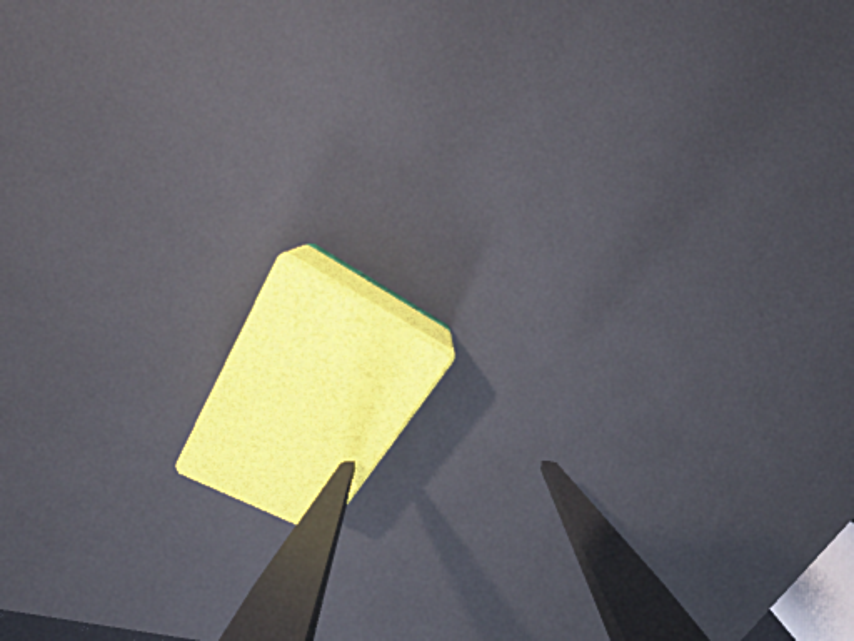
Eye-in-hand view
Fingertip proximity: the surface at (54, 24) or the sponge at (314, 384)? The sponge at (314, 384).
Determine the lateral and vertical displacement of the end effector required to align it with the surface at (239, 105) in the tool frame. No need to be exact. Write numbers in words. Left by eight centimetres; up by thirteen centimetres.
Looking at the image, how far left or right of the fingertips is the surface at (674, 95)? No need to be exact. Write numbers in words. Right by eight centimetres.
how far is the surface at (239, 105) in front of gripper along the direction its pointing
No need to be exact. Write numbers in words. Three centimetres.
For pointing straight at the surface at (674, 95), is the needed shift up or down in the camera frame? Up.
